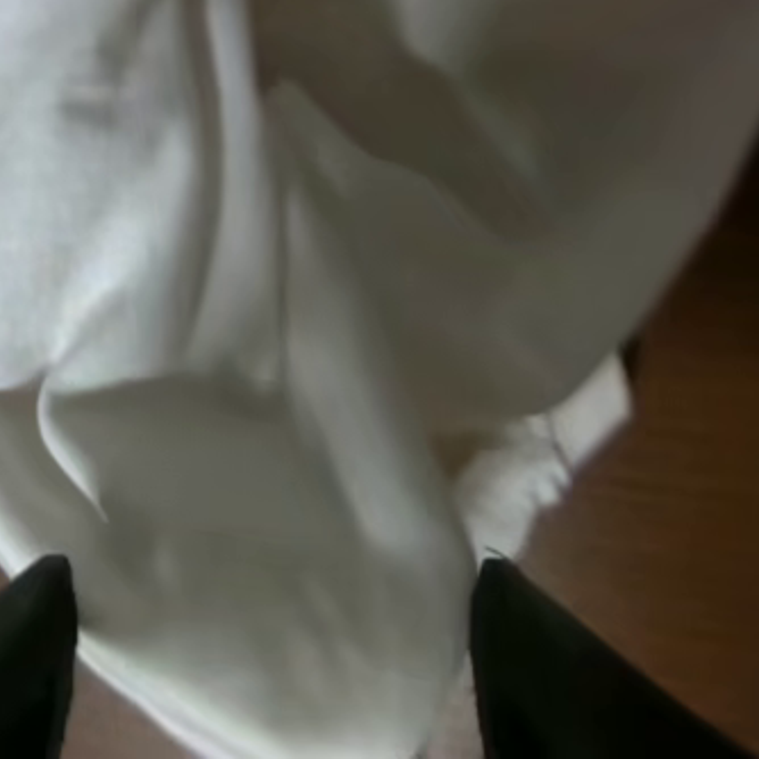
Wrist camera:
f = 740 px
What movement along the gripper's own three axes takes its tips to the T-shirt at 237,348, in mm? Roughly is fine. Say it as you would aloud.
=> Eight millimetres left, then nine millimetres up, then sixty-three millimetres forward.
